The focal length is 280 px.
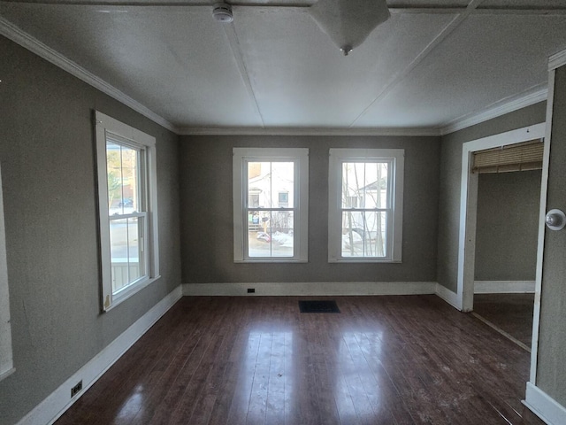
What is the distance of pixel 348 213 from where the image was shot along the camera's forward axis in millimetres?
4199

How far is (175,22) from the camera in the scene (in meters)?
1.49

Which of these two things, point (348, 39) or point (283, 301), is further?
point (283, 301)

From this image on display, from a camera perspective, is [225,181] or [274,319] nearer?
[274,319]

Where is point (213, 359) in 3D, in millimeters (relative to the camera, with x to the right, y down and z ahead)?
(-643, 1357, 2553)

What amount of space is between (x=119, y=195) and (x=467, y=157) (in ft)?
13.3

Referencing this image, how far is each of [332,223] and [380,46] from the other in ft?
8.88

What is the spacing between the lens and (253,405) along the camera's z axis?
199 centimetres

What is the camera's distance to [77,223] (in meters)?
2.07

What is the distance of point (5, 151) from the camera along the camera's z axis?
5.03ft

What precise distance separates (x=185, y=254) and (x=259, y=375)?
2356 millimetres

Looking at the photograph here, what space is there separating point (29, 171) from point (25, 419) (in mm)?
1479

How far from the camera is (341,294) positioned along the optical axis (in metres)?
4.21

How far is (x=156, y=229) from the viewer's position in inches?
131

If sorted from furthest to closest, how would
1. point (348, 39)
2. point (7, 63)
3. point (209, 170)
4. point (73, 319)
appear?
point (209, 170) > point (73, 319) > point (7, 63) > point (348, 39)

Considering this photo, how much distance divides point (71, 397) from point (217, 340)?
124 centimetres

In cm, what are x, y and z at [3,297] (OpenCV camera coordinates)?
(-153, 47, 150)

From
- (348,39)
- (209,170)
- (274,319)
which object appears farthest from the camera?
(209,170)

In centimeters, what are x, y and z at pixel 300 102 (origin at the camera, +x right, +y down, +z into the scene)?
(18, -112, 281)

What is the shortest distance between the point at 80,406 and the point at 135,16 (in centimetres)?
257

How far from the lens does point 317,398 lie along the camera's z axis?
204cm

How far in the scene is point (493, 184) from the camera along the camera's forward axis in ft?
13.4
